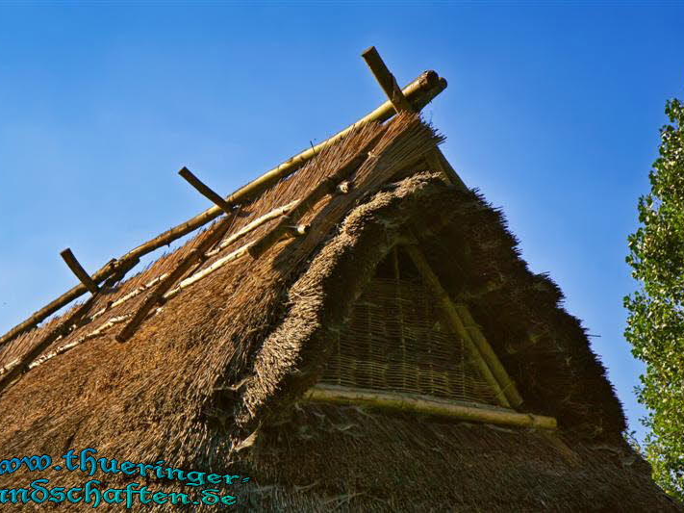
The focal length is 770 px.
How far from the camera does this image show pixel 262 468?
11.4 ft

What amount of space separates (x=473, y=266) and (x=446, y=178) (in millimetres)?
587

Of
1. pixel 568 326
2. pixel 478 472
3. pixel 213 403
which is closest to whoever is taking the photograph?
pixel 213 403

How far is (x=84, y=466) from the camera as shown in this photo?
12.6 ft

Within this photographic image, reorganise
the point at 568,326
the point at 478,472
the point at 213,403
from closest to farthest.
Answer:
the point at 213,403 < the point at 478,472 < the point at 568,326

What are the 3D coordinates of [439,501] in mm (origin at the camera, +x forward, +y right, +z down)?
(4021, 505, 1274)

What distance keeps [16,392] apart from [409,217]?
3.62 m

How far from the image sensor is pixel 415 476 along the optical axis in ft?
13.2

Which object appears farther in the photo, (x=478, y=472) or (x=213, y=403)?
(x=478, y=472)

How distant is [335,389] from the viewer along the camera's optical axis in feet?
14.0

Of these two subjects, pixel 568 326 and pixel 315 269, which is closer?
pixel 315 269

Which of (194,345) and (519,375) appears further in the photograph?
(519,375)

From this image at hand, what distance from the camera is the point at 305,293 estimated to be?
380cm

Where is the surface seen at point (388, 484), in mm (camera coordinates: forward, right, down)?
(3883, 232, 1144)

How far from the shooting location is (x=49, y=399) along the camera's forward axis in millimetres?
5149

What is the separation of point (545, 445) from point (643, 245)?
10175 millimetres

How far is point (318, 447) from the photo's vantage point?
3.84 m

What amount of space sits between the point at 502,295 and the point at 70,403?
2.80m

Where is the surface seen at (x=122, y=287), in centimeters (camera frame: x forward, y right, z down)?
(684, -194, 27)

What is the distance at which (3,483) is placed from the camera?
4286 millimetres

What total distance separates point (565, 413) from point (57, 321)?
476 cm

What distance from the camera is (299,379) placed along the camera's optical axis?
3490mm

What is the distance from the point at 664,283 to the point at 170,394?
1207 centimetres
